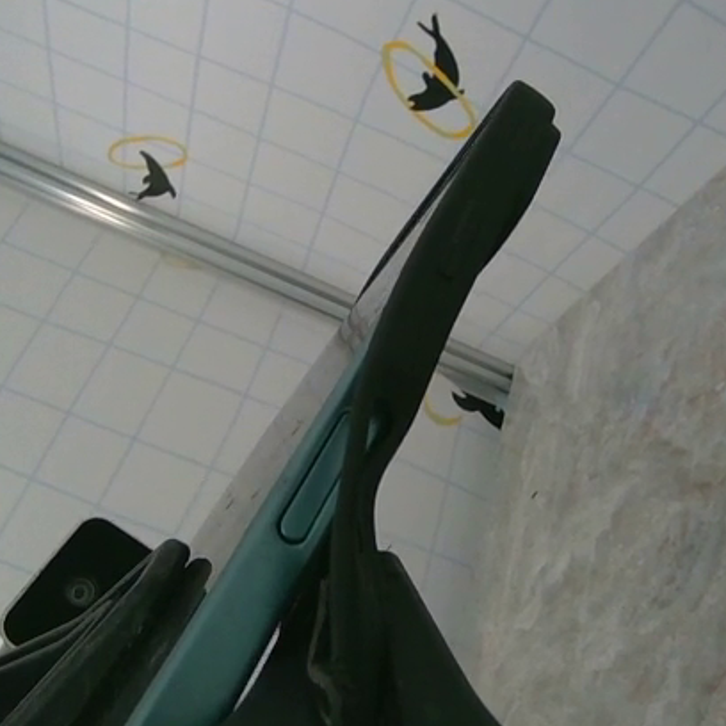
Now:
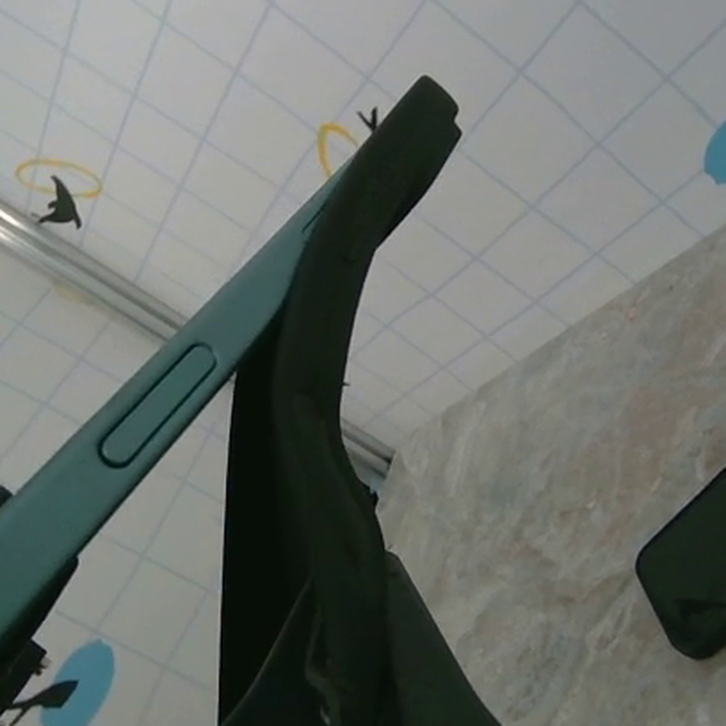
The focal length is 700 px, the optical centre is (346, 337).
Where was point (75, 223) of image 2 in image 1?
[170, 193]
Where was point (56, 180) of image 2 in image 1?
[144, 155]
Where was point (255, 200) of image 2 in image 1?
[332, 136]
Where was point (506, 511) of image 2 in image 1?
[632, 407]
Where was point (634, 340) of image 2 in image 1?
out of view
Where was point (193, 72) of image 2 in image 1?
[248, 18]
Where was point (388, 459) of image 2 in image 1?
[509, 375]
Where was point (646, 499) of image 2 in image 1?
out of view
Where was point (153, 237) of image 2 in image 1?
[244, 193]
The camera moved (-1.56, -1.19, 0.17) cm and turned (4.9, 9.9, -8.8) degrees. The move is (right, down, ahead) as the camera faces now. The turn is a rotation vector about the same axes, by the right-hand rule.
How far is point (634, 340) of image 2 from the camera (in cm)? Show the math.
Match in image 1: out of view, so can't triangulate
Depth ≈ 53.4 cm
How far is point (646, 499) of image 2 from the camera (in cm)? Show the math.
Match in image 1: out of view, so can't triangulate
Depth ≈ 42.0 cm
